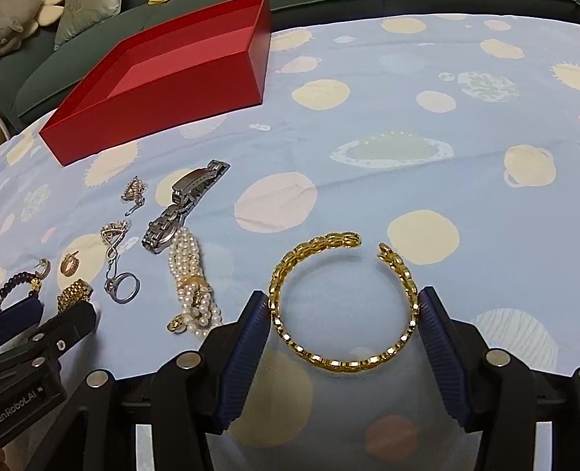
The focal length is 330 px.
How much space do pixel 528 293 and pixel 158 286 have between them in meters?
0.188

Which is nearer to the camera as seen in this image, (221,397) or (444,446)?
(221,397)

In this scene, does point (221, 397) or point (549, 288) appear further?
point (549, 288)

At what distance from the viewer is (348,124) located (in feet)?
0.705

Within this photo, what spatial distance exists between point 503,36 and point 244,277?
36.5cm

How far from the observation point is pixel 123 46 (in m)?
0.400

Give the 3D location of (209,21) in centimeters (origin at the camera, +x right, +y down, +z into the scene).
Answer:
(-12.6, -29.8, 38.9)

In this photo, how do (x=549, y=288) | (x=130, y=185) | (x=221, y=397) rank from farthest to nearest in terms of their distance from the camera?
(x=130, y=185) → (x=549, y=288) → (x=221, y=397)

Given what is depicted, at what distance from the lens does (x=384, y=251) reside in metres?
0.145

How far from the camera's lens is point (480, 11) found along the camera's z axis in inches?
25.77

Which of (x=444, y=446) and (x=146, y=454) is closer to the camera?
(x=444, y=446)

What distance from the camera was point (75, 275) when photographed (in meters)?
0.197

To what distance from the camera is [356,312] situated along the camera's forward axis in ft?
0.454

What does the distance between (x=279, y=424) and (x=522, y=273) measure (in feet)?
0.414

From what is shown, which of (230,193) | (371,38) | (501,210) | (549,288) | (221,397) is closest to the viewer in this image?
(221,397)

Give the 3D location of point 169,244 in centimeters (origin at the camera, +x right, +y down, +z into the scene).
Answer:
(-7.3, 0.6, 19.0)

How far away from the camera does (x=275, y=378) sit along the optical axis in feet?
0.428

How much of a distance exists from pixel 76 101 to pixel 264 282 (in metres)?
0.344

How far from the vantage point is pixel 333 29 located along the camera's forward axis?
0.329 m

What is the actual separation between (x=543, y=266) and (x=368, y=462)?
0.117 metres

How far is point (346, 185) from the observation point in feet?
0.597

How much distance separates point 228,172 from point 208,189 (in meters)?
0.017

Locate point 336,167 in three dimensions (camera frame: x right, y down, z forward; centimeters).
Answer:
(2.8, -4.0, 19.2)
